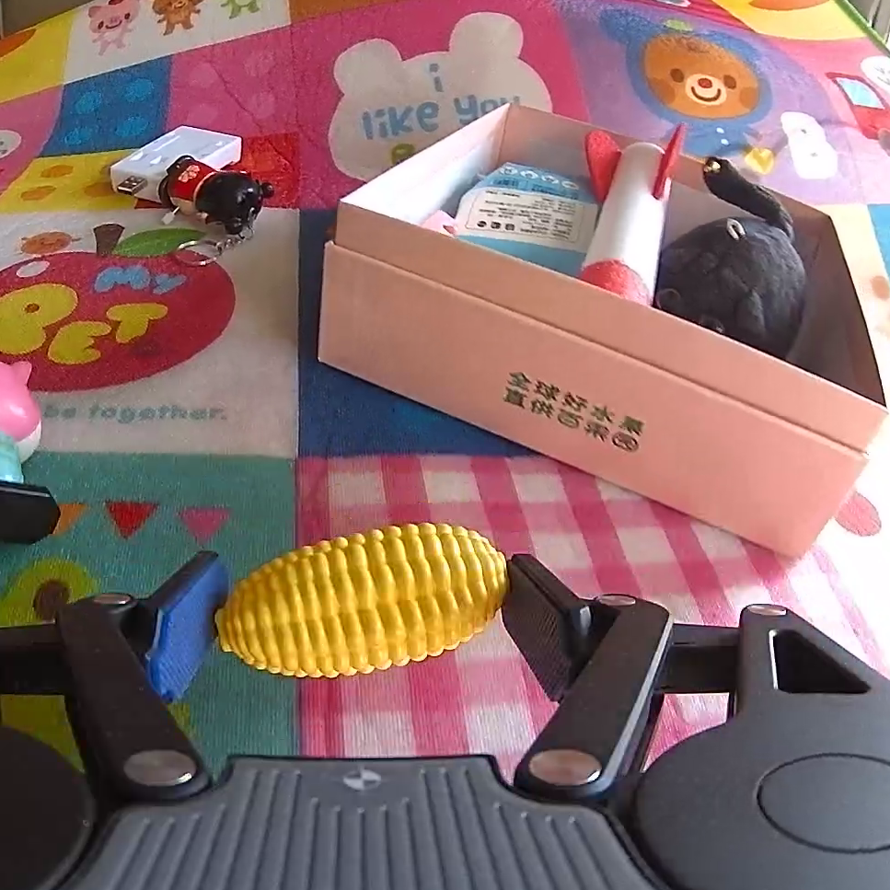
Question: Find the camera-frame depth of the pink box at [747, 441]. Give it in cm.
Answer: It's 19.6 cm away.

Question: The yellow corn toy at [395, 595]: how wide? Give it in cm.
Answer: Probably around 2.4 cm.

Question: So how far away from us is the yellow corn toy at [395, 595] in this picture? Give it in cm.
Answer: Maybe 11.3 cm.

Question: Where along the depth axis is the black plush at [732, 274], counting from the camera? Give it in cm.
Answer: Depth: 23.3 cm.

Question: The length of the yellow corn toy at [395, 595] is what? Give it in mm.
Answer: It comes to about 53 mm.

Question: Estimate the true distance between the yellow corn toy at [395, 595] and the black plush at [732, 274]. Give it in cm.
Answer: It comes to 19.9 cm.

